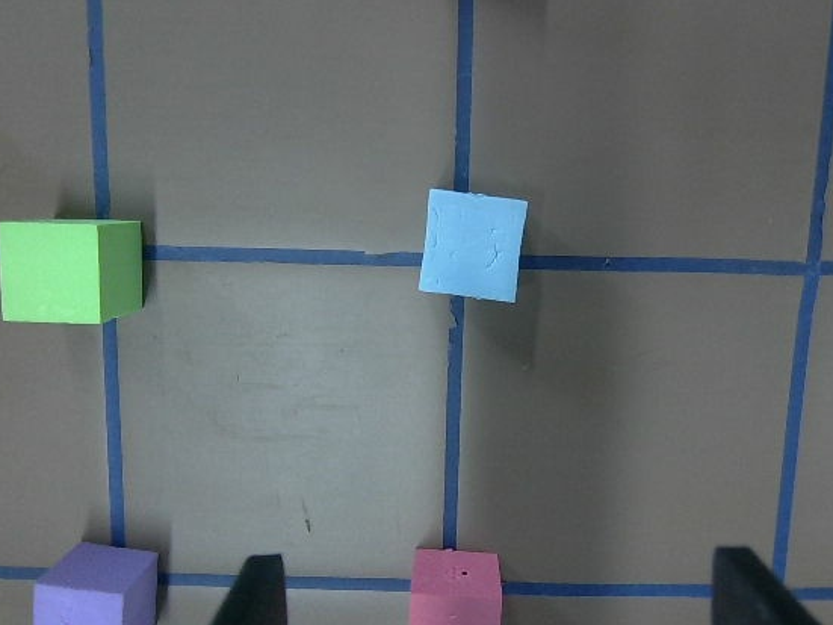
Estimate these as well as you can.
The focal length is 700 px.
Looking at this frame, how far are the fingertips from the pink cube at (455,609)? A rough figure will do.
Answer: 32 cm
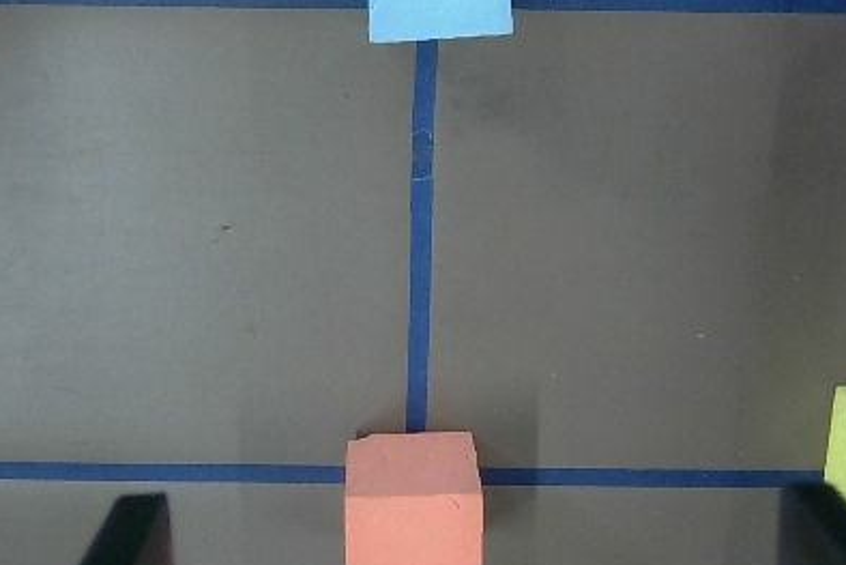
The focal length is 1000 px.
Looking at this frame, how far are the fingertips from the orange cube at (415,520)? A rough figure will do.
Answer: 30 cm
